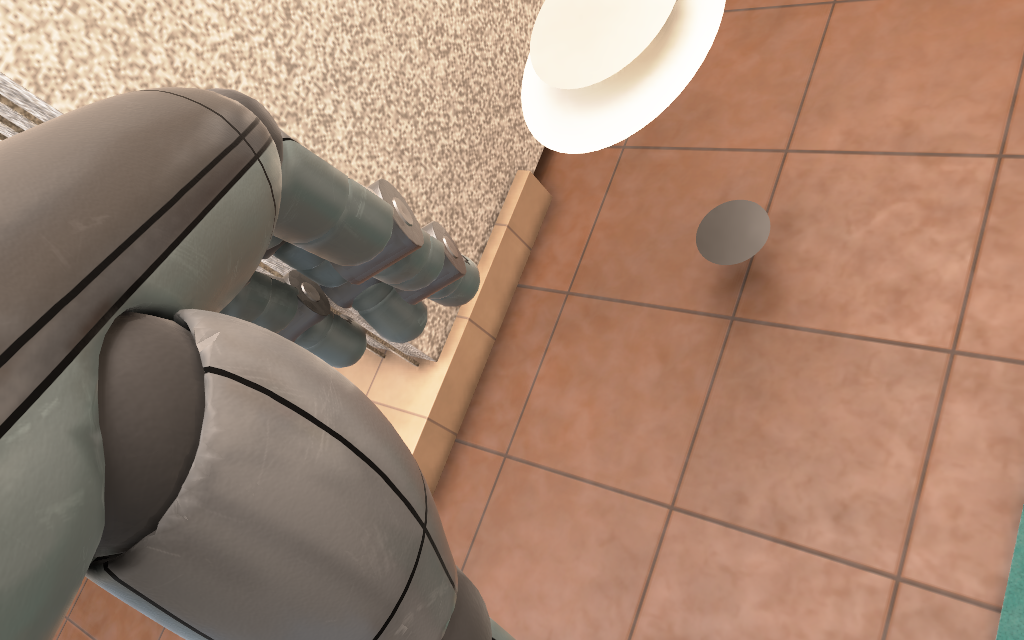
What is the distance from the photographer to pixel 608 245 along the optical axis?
1550 millimetres

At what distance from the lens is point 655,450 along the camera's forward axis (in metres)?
1.325

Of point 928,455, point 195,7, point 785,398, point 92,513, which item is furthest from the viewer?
point 785,398

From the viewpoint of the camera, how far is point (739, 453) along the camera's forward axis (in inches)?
49.34

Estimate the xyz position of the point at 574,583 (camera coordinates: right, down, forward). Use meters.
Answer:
(0.100, 0.421, 1.299)

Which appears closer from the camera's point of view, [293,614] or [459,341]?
[293,614]

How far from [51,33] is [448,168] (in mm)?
680

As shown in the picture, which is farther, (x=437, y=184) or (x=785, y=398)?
(x=437, y=184)

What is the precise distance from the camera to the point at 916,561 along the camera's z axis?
1.073m

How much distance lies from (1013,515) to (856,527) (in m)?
0.189

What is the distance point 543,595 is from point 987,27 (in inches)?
46.72

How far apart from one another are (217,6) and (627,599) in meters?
1.025

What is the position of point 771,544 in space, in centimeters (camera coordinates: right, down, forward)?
(37.5, 32.4, 117.3)

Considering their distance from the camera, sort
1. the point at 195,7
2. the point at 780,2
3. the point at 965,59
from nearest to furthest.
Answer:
the point at 195,7
the point at 965,59
the point at 780,2

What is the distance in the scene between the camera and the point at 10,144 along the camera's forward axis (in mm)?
96

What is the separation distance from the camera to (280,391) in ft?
0.294

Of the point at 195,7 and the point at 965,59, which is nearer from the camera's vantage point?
the point at 195,7

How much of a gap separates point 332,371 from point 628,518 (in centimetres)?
125.6

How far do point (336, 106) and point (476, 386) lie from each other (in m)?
0.593

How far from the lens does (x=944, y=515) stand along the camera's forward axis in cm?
107.9

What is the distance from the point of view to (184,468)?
0.083m

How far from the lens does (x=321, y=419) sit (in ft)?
0.302

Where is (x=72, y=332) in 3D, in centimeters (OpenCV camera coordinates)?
(-4.1, 0.1, 7.7)
